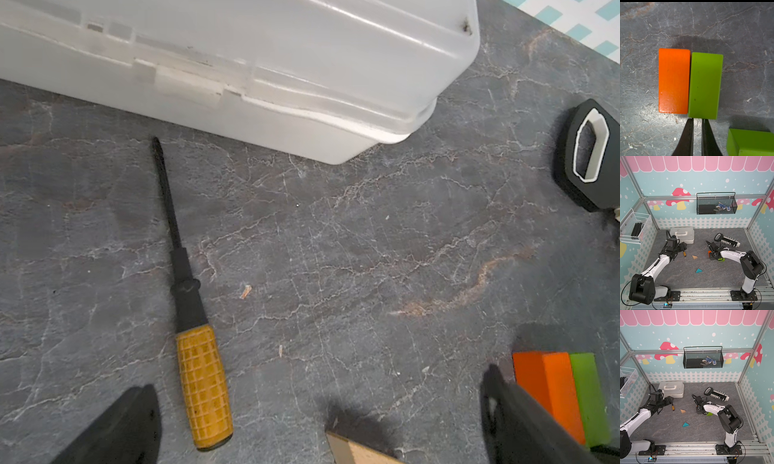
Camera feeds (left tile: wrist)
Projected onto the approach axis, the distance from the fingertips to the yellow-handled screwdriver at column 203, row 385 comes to 0.076 metres.
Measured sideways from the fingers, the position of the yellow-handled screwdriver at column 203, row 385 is 0.057 metres left.
